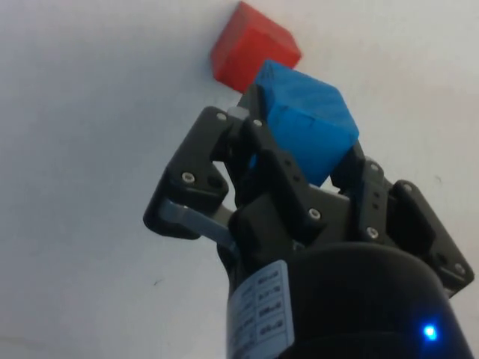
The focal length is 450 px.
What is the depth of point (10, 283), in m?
0.519
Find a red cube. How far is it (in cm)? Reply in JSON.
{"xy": [251, 48], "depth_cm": 33.0}
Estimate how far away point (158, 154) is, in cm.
43.6
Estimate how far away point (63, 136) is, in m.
0.413
